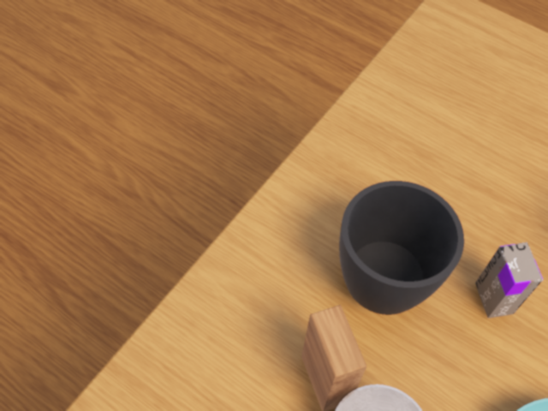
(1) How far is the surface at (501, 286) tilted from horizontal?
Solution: ~90°
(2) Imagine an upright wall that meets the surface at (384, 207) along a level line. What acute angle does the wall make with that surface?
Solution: ~6°
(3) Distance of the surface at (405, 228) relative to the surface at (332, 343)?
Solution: ~6.3 inches
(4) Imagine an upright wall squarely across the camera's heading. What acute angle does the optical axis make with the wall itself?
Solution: ~32°
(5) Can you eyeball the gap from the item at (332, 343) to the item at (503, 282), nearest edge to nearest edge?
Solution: ~5.4 inches
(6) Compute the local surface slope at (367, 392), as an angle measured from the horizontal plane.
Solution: ~83°
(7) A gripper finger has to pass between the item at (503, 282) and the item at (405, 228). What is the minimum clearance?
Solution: ~1.3 inches
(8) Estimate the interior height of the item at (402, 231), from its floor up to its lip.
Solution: ~2.9 inches
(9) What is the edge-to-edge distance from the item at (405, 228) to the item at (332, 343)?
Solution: ~1.4 inches
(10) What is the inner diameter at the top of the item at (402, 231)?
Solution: ~3.3 inches
